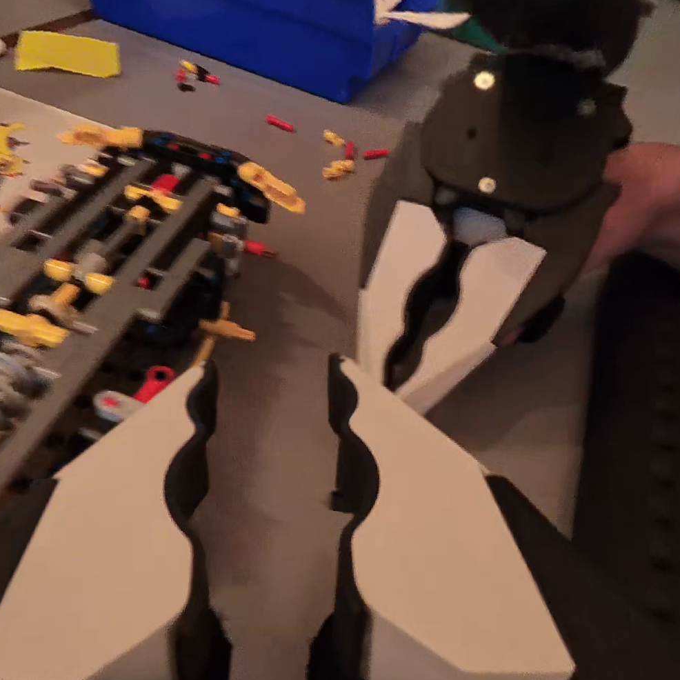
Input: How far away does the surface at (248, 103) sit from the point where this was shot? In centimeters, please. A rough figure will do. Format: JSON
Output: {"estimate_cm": 49}
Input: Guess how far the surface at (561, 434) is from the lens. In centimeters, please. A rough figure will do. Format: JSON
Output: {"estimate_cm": 28}
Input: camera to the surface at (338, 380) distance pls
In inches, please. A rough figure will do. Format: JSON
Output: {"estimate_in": 5}
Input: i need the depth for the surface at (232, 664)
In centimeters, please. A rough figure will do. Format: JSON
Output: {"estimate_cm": 17}
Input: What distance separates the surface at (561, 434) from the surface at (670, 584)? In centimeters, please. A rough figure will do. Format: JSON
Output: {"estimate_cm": 9}
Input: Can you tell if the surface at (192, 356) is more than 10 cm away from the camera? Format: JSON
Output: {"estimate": true}
